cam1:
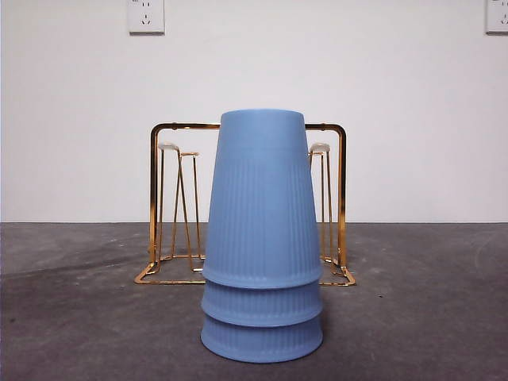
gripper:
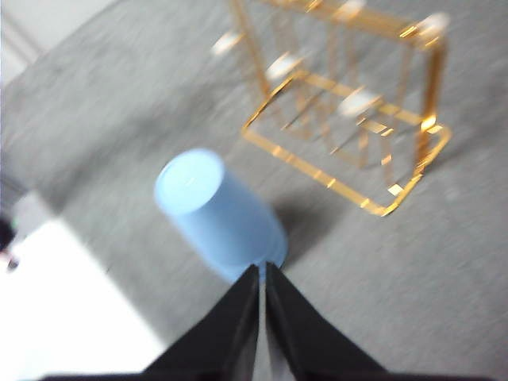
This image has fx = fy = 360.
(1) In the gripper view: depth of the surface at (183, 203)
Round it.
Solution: 27 cm
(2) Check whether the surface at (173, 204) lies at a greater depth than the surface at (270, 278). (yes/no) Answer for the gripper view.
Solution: yes
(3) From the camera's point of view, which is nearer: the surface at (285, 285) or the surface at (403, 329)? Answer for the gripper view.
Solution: the surface at (285, 285)
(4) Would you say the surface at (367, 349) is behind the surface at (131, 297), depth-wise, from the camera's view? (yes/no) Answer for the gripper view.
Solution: no
